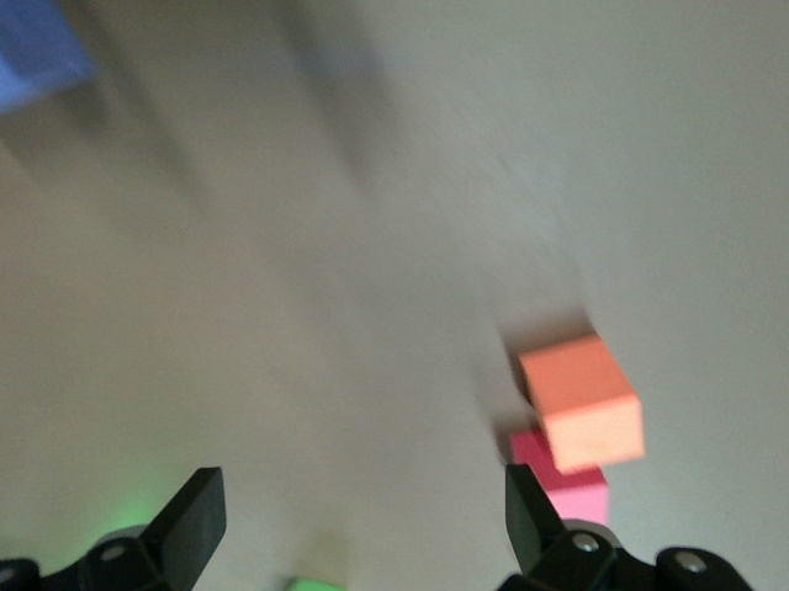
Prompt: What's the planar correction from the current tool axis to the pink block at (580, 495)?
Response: Move 14.8 centimetres right and 10.9 centimetres down.

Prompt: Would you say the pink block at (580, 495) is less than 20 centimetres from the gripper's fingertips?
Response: No.

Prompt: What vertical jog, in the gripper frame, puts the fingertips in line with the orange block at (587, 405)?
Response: Move the gripper 2.6 centimetres down.

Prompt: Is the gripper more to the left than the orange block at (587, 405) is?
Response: Yes.

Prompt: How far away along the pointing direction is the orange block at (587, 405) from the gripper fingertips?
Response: 13.7 centimetres in the pointing direction.

